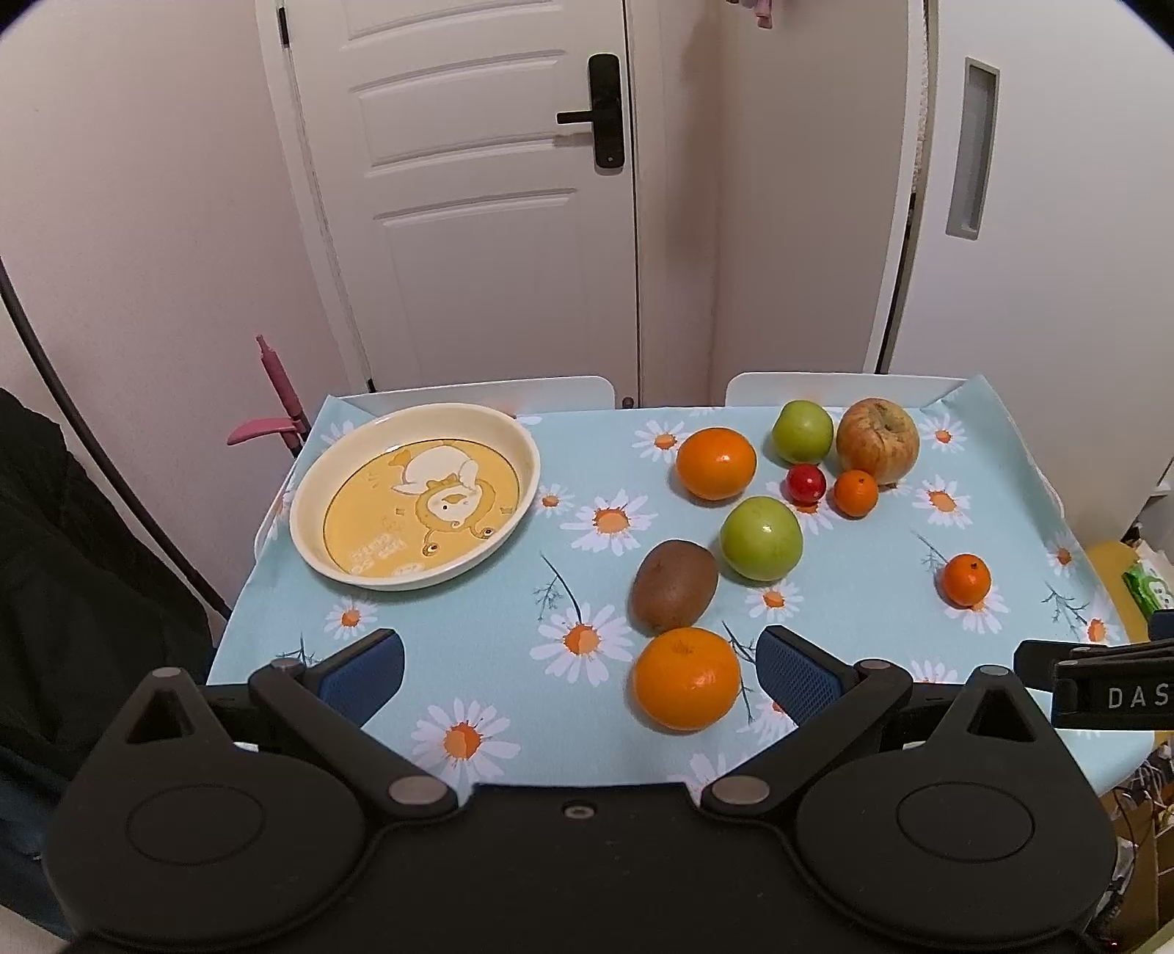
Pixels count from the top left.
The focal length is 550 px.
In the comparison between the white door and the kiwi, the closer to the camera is the kiwi.
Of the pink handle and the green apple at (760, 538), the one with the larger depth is the pink handle.
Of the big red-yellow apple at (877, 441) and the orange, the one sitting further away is the big red-yellow apple.
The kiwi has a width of 4.9 cm.
